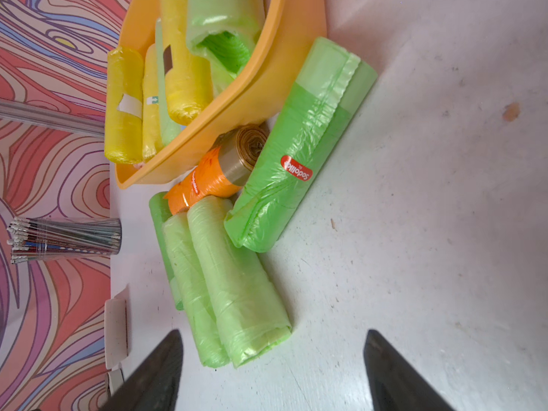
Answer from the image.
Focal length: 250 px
Input: How far into the scene is pixel column 49, row 62, counting from the camera? I need it in centimeters. Just the number.
Output: 54.8
Input: Along the viewing direction, how far away is pixel column 100, row 138? I need it in centimeters. Just the number.
Output: 76.8
Input: Range to pixel column 70, row 28? I need it in centimeters. Just the number.
Output: 48.5
Input: Please determine how far apart pixel column 49, row 62 and pixel column 70, row 28 are. I need it in centimeters. Just the number.
Output: 12.0
Input: Could you tell me how far apart pixel column 78, row 291 and pixel column 426, row 211 really are? I need it in centimeters. Just the number.
Output: 80.8
